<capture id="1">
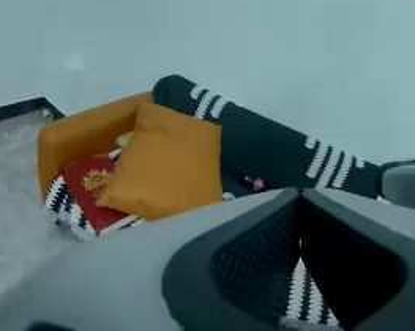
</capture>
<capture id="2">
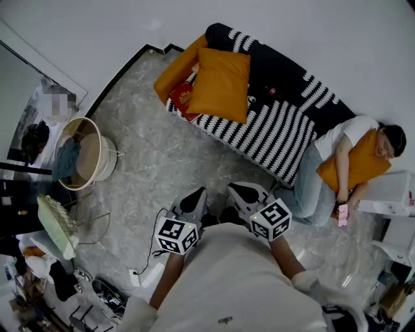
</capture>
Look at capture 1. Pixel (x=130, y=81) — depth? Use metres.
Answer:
1.33
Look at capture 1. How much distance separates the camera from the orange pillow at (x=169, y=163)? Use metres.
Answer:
0.86
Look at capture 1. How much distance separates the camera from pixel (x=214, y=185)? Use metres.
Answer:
0.92
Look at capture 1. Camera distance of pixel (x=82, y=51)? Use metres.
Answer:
1.39
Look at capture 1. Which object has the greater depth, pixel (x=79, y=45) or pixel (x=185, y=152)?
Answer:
pixel (x=79, y=45)
